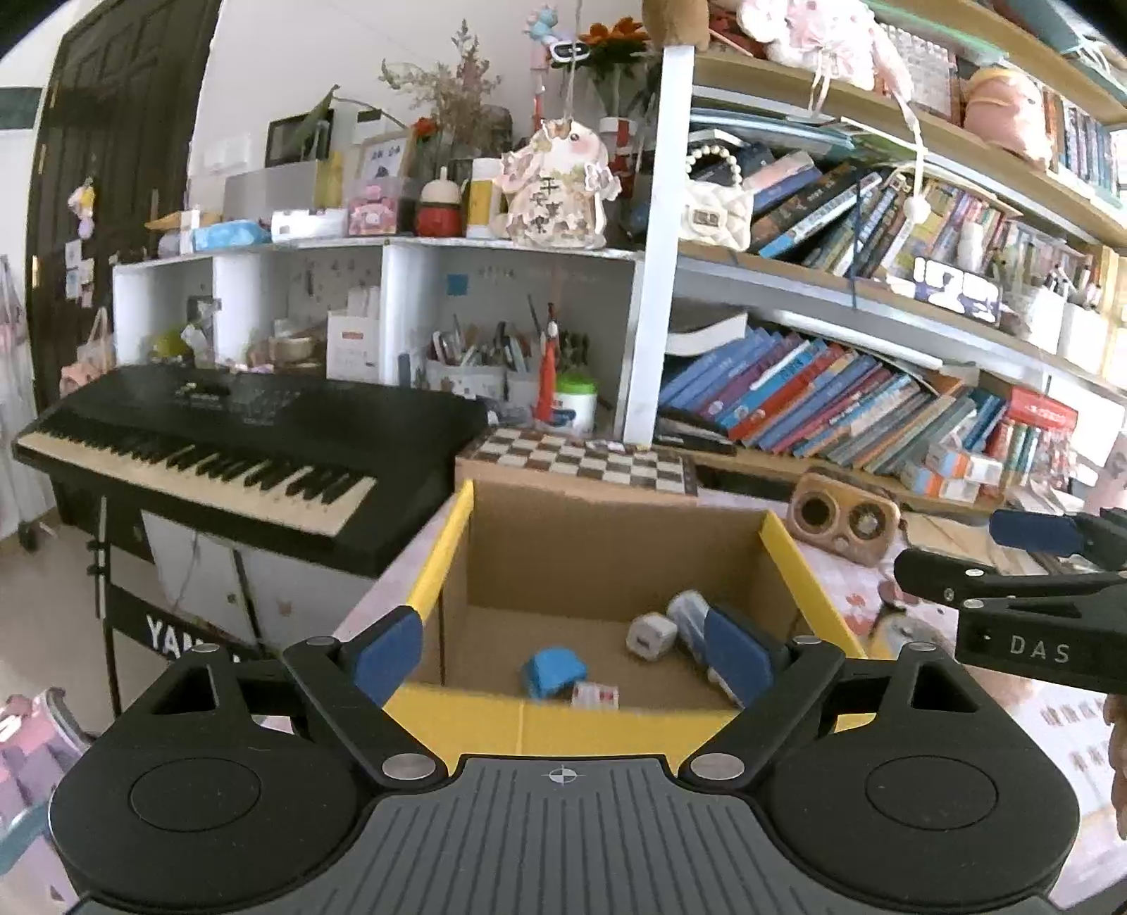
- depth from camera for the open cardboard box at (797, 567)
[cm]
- roughly 31.9 cm
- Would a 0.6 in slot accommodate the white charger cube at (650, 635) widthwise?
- no
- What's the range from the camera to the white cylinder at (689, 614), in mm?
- roughly 387 mm
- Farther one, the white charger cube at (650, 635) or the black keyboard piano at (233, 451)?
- the black keyboard piano
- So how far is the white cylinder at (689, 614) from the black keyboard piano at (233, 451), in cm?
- roughly 60.1 cm
